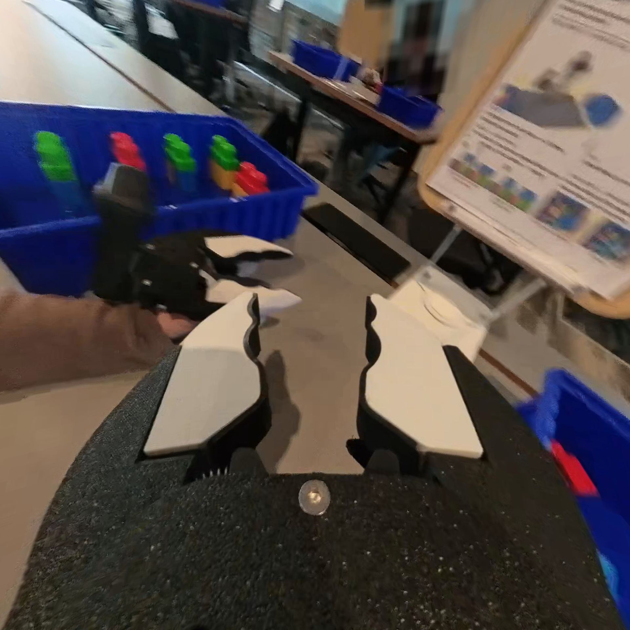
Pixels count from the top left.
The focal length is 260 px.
Comparing the spot at (x=579, y=219) and the spot at (x=379, y=279), the more distant object is the spot at (x=379, y=279).
As far as I can tell, the spot at (x=330, y=208) is 632 millimetres from the camera.
Going straight from the spot at (x=605, y=246) to the spot at (x=379, y=279) covers 300 millimetres.
